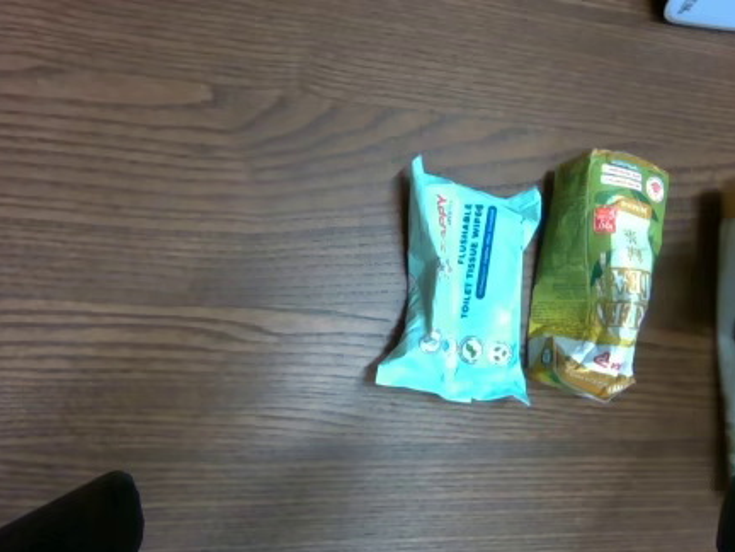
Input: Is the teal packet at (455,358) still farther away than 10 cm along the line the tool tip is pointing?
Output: Yes.
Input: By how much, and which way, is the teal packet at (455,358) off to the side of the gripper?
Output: 1.8 cm right.
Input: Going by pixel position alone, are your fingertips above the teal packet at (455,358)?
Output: No.
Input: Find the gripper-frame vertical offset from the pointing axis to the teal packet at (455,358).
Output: 7.5 cm down.
